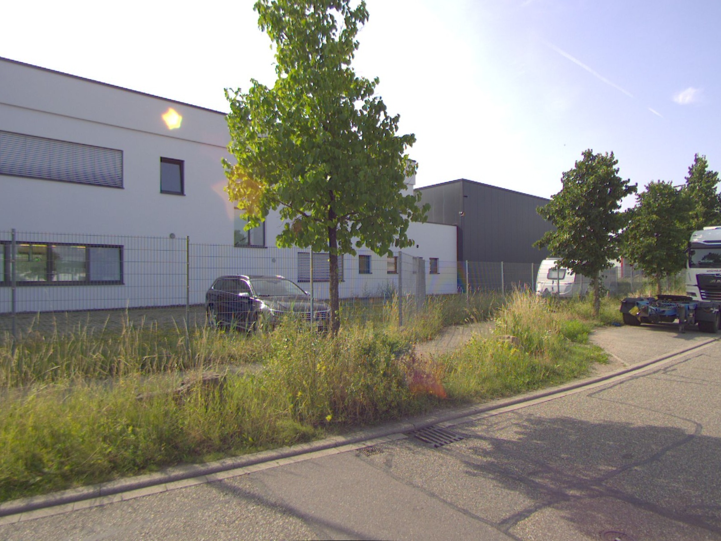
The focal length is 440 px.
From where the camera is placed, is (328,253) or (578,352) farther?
(578,352)

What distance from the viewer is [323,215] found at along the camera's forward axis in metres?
5.58

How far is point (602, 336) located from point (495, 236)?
25772mm

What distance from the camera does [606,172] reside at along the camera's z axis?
15.5m

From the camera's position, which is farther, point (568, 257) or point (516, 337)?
point (568, 257)

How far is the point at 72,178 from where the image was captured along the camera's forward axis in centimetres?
1717

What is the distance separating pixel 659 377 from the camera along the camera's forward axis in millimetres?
7258

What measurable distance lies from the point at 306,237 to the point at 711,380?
6.55 metres

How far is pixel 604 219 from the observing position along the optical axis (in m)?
15.2

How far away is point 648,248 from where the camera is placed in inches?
793

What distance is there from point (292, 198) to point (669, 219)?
2254 centimetres

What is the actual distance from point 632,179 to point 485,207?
20819mm

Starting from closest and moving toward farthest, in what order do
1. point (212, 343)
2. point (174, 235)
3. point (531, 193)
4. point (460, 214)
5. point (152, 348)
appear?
point (152, 348), point (212, 343), point (174, 235), point (460, 214), point (531, 193)

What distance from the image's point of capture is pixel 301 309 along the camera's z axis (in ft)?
30.3

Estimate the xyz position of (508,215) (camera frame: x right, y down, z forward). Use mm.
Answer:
(12570, -4536, 38290)

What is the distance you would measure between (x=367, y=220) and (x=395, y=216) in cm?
52

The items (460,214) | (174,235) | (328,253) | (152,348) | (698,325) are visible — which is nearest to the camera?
(328,253)

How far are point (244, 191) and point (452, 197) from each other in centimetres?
3078

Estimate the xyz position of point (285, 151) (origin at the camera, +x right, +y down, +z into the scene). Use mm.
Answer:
(-855, -1284, 4969)

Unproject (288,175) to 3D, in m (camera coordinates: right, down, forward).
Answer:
(-0.86, -1.08, 5.23)

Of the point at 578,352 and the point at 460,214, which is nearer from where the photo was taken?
the point at 578,352

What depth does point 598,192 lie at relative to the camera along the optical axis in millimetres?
15156

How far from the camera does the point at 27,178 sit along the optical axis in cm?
1623
